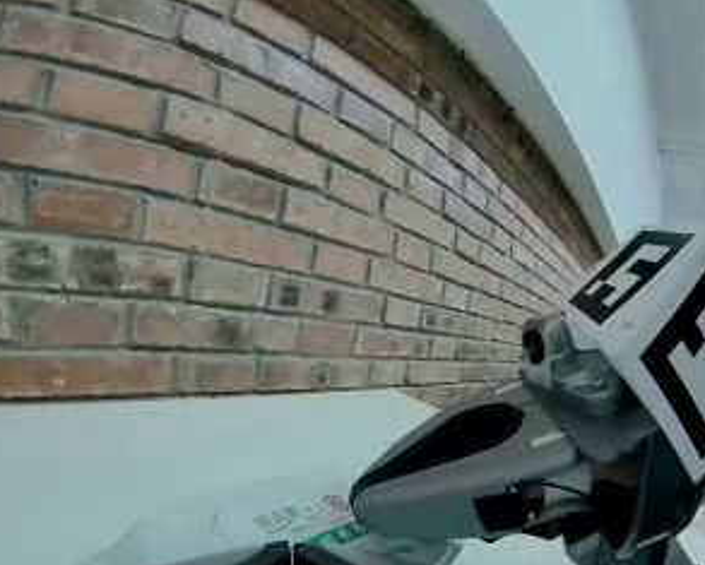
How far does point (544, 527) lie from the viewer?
164 mm

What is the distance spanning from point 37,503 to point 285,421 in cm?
30.9

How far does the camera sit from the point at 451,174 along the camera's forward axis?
30.70 inches

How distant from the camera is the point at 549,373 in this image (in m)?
0.163

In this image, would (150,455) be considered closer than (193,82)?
Yes

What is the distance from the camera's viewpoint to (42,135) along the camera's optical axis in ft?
0.936

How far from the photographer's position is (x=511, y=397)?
18.0cm

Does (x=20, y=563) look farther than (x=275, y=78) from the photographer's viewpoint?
No

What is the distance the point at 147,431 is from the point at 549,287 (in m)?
1.442

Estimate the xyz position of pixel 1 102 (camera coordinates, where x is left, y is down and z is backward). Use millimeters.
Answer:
(322, -201, -252)

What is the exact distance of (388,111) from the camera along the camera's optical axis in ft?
2.059

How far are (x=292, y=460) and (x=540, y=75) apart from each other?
2.782 feet

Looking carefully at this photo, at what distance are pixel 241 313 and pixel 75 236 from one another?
225mm

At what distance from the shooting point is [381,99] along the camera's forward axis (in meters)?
0.612

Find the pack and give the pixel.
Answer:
[220, 530]

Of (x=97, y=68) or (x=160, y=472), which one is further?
(x=97, y=68)

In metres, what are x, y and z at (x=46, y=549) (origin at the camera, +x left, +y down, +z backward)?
(0.181, 0.151, -0.130)

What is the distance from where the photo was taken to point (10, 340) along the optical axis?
10.66 inches
